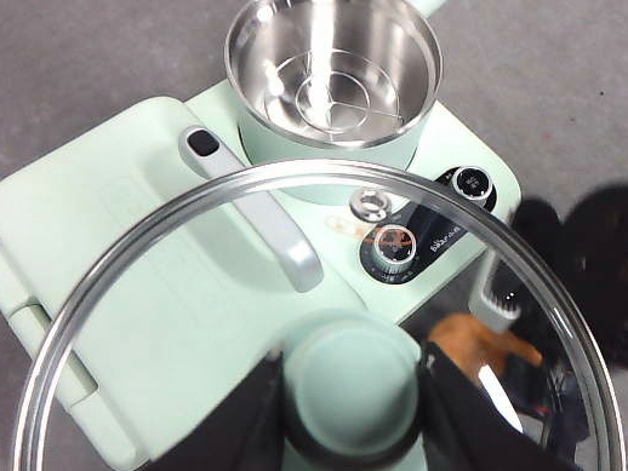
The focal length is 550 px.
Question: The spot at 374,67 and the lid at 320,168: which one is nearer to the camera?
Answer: the lid at 320,168

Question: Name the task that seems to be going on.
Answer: moving a lid at a cooking appliance

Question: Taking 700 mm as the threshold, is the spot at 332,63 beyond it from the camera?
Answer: no

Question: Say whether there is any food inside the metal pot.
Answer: no

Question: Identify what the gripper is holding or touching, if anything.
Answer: the knob of a clear glass lid

